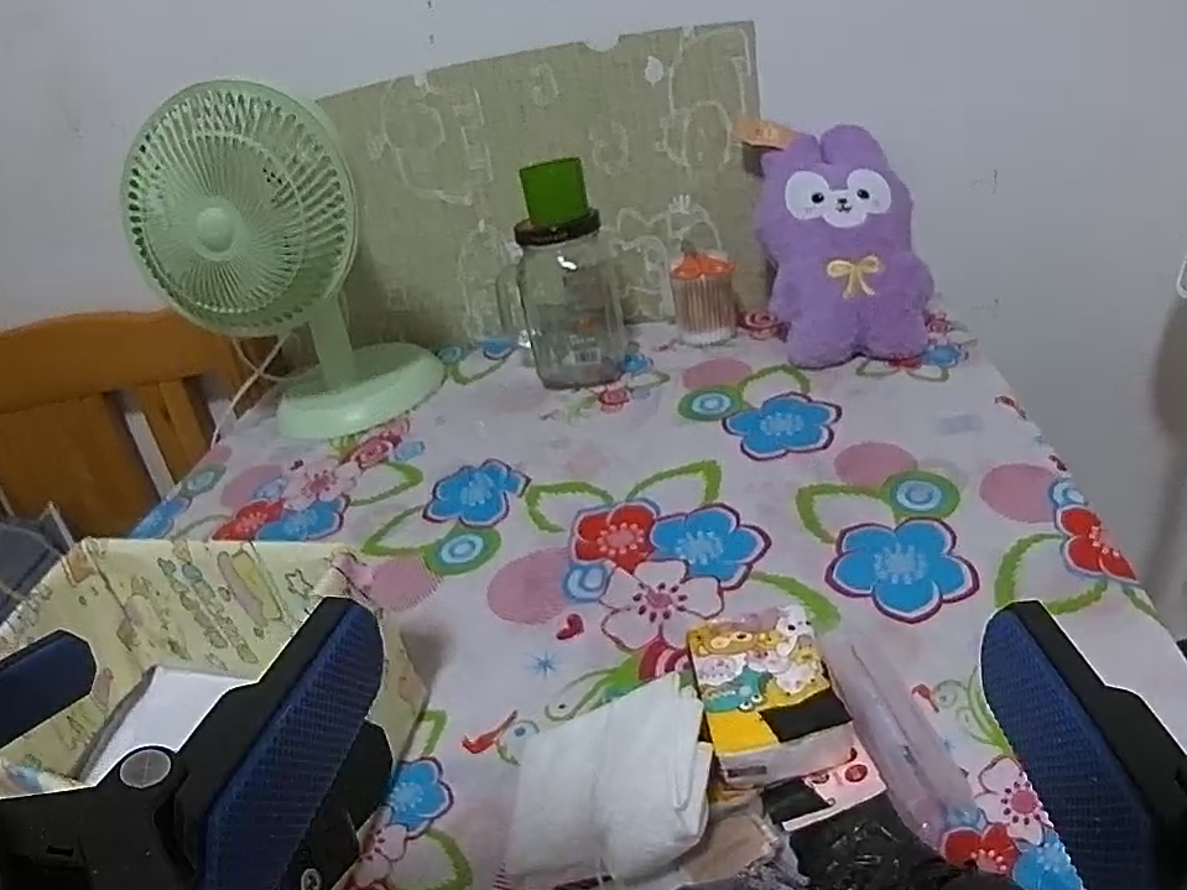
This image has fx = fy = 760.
Which vertical edge of the frame is not the closest one to the purple plush toy, left or right?
A) right
B) left
Answer: B
If the purple plush toy were pushed a little toward the left edge of the frame, would it get farther from the centre?
A) no
B) yes
Answer: A
